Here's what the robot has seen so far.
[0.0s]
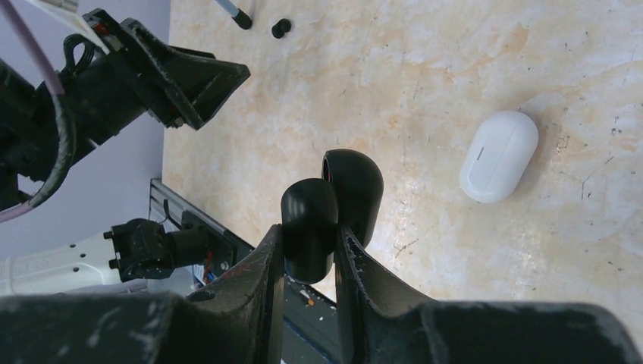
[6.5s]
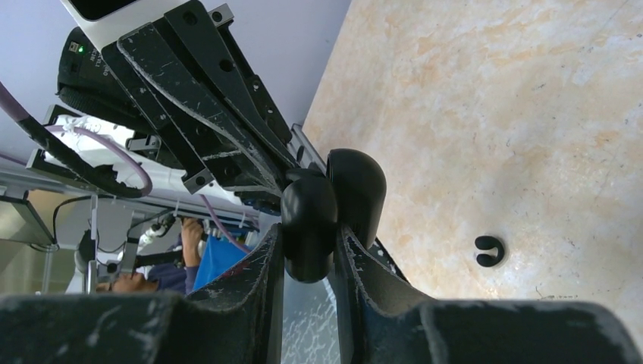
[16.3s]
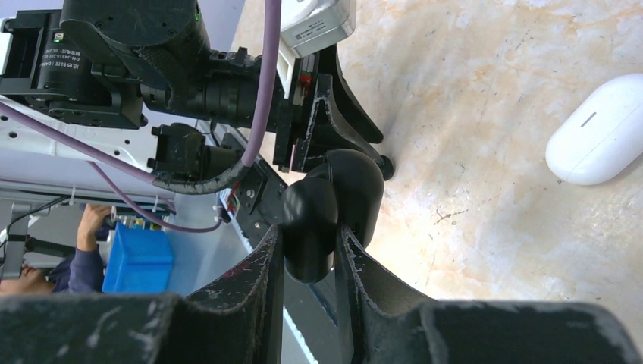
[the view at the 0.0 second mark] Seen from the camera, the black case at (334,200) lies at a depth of 0.13 m.
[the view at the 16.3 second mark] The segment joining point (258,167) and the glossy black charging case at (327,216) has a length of 0.41 m.
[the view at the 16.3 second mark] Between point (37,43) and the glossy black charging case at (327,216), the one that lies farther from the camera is point (37,43).
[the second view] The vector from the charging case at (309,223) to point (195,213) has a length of 0.80 m.
